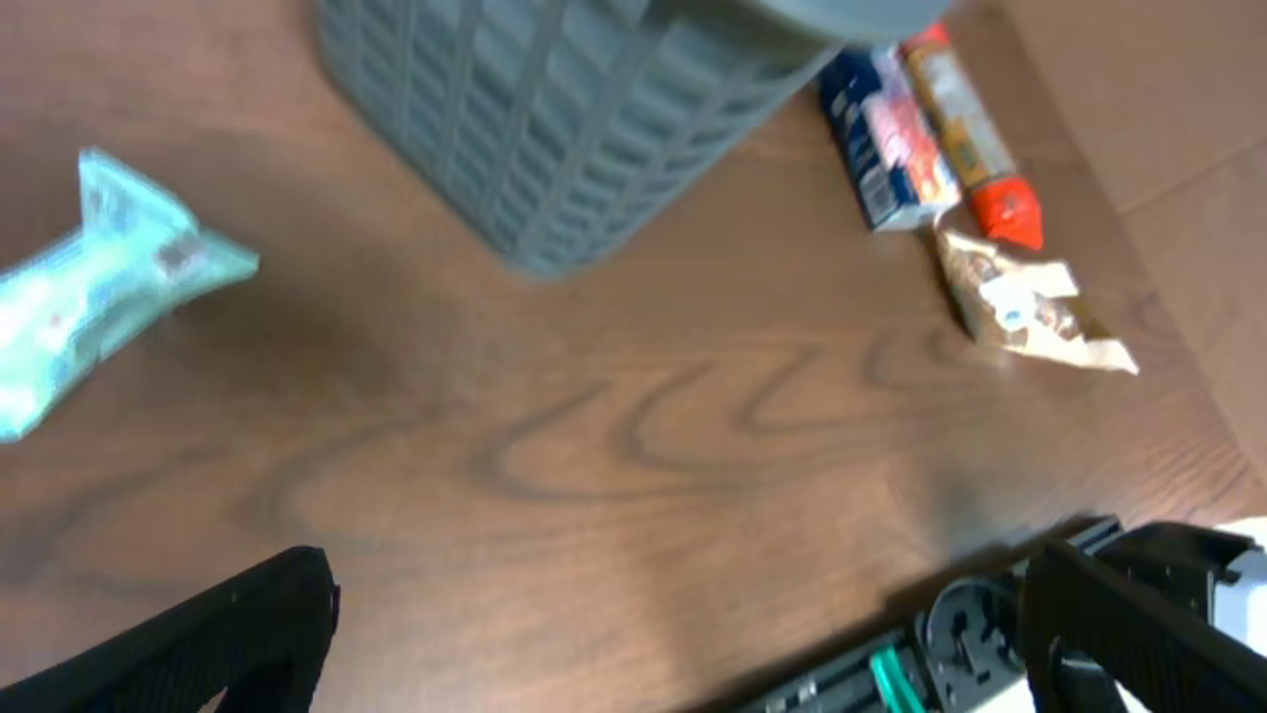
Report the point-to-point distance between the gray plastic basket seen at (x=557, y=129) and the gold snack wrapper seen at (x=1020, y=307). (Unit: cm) I'd say 47.9 cm.
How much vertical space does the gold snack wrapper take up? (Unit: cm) It's 5.2 cm tall.
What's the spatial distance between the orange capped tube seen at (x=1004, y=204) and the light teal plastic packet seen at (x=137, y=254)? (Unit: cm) Estimated: 73.2 cm.
